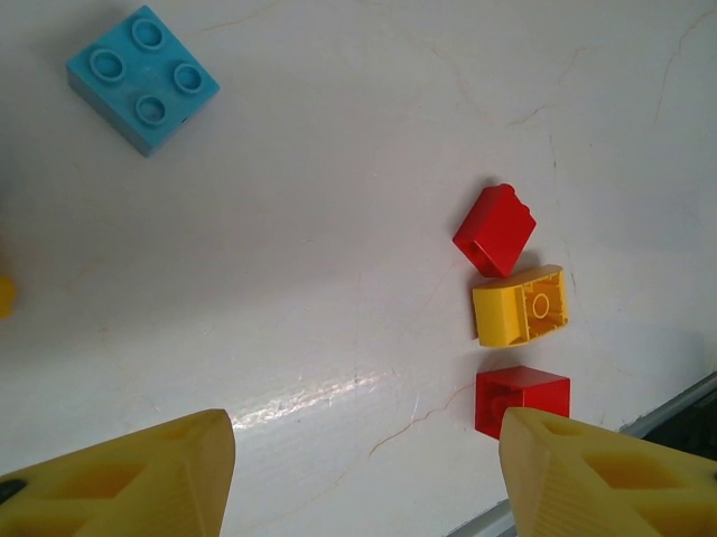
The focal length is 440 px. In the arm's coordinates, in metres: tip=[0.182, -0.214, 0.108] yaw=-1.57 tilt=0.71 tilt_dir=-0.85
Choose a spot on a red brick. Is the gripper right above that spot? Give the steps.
Red brick: pixel (494, 229)
Where the gripper would land: (236, 357)
Error right in the picture ~ 0.126 m
Error up in the picture ~ 0.053 m
Picture right, in the arm's axes = (cos(yaw), sin(yaw)) = (cos(-1.57), sin(-1.57)) = (0.001, -1.000)
Picture up, in the arm's axes = (-sin(yaw), cos(yaw)) = (1.000, 0.001)
Move = error right * picture right + error up * picture up = 0.126 * (0.001, -1.000) + 0.053 * (1.000, 0.001) = (0.053, -0.126) m
New position = tip + move = (0.182, -0.214) + (0.053, -0.126) = (0.235, -0.340) m
Length of the move = sqrt(0.053**2 + (-0.126)**2) = 0.137 m
Lined up (within 0.02 m)? 0.137 >= 0.02, so no
